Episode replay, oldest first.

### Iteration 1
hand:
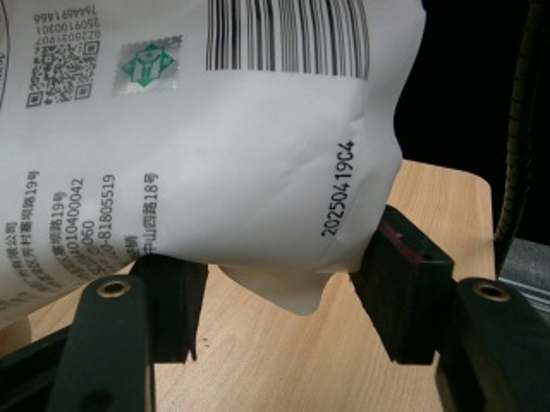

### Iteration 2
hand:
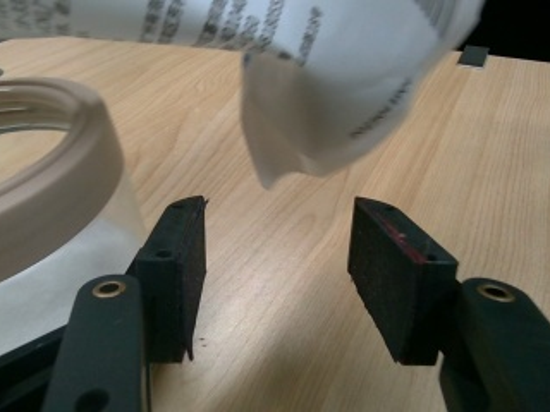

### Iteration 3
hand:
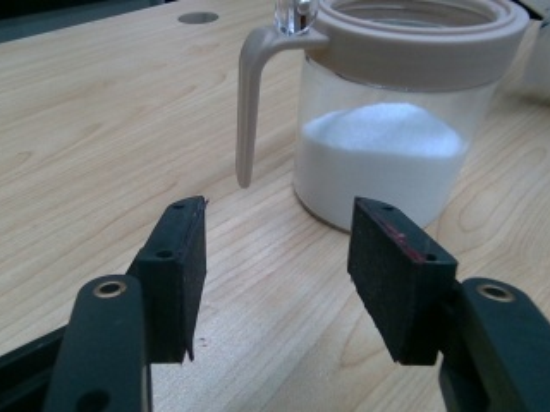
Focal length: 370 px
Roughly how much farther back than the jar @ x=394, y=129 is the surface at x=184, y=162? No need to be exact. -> 8 cm
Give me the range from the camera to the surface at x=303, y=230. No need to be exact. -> 18 cm
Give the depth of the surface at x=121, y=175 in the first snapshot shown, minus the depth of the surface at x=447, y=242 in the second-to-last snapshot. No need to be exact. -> -12 cm
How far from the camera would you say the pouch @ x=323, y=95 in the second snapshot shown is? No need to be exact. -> 9 cm
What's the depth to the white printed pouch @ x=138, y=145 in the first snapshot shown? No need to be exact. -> 7 cm
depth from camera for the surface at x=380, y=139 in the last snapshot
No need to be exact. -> 15 cm
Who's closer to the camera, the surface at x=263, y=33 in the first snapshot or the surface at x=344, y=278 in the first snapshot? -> the surface at x=263, y=33 in the first snapshot
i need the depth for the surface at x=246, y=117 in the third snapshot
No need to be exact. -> 15 cm
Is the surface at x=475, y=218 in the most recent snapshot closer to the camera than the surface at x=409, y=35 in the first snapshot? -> nope
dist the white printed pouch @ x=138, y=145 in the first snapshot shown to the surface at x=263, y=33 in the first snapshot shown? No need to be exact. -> 3 cm
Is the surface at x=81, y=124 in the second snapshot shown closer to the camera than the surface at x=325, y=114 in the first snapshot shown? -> nope
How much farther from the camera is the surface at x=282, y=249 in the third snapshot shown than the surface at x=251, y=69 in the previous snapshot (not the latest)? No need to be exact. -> 8 cm
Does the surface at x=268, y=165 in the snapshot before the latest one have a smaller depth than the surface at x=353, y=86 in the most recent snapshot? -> yep
